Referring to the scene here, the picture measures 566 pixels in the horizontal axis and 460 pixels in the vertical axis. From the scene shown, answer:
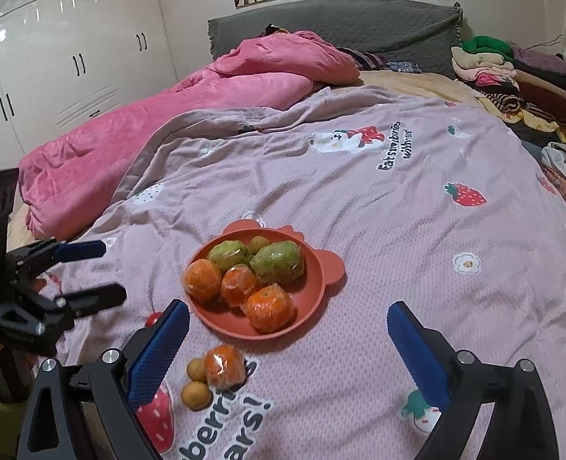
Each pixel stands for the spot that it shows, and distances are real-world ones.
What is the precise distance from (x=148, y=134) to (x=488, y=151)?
73.3 cm

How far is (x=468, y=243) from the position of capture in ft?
0.77

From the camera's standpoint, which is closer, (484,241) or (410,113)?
(484,241)

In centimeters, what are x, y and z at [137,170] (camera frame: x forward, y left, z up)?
(42.4, 28.3, 11.7)

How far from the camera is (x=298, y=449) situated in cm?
13.3

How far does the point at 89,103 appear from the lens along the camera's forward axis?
5.139ft

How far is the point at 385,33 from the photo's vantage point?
130.4 centimetres

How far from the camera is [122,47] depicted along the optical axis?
62.76 inches

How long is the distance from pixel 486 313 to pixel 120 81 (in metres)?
2.83

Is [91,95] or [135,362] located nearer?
[135,362]

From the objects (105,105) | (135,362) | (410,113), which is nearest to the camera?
(135,362)

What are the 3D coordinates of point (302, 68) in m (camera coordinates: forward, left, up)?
(0.800, -0.069, 0.602)

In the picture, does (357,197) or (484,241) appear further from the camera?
(357,197)

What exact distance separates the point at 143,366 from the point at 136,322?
0.21 metres

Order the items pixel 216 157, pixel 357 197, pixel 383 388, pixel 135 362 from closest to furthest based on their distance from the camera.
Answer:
pixel 135 362 → pixel 383 388 → pixel 357 197 → pixel 216 157

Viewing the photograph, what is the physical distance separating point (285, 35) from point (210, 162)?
0.74 m

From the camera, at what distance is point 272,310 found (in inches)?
8.12

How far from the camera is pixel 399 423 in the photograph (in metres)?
0.13

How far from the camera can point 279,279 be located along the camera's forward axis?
24.7 cm

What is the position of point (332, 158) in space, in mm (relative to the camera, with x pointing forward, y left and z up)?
(419, -86, 123)

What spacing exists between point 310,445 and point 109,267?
33.5cm

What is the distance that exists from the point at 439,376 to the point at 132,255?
0.36 meters

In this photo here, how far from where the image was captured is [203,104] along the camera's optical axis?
20.36 inches
